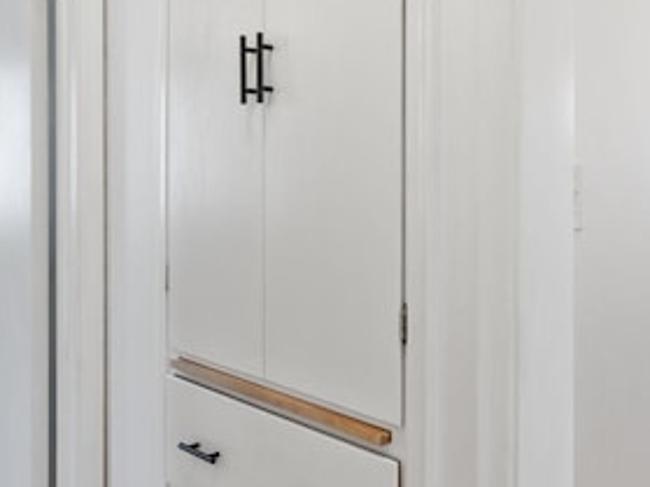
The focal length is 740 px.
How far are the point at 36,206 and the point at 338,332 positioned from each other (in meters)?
1.14

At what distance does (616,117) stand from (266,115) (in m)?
0.64

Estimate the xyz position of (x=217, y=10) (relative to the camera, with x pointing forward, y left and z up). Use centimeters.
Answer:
(154, 21, 47)

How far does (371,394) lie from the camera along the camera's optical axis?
1.18 meters

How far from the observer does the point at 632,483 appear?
1.33 metres

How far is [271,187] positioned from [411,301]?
1.35 ft

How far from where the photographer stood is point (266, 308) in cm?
141

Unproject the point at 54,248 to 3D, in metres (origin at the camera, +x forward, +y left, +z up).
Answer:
(2.15, 0.73, -0.01)

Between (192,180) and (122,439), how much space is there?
72 cm

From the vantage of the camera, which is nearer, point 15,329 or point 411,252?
point 411,252

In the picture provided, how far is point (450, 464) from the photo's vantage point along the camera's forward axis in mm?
1047

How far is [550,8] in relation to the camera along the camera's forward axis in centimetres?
100

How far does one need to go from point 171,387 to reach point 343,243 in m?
0.69

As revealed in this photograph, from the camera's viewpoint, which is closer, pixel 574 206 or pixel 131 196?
pixel 574 206

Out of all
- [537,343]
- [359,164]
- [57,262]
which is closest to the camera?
[537,343]

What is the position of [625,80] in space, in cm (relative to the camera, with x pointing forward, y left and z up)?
(129, -55, 30)

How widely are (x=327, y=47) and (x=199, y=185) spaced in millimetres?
489

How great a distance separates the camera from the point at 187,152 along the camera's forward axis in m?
1.65

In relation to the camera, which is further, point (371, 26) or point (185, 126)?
point (185, 126)

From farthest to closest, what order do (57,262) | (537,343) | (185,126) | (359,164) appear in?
(57,262) → (185,126) → (359,164) → (537,343)

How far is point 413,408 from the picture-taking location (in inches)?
43.6

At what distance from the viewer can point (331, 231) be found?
4.11 ft

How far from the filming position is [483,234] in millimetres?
994
